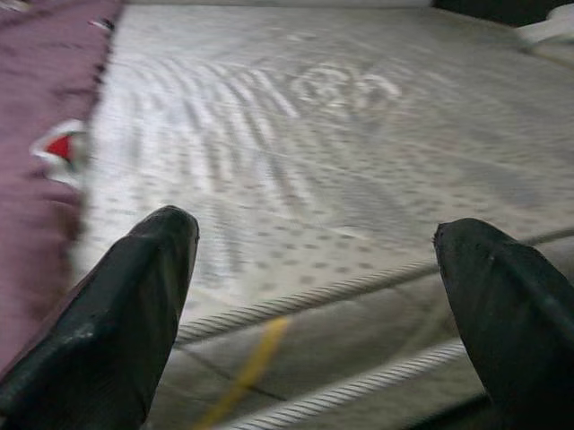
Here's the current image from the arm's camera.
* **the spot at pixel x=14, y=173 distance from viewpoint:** 309 millimeters
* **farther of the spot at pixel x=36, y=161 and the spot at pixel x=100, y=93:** the spot at pixel x=100, y=93
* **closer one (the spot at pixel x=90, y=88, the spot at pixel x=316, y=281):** the spot at pixel x=316, y=281
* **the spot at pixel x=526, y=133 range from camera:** 506 millimeters
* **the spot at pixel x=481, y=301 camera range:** 80 millimeters
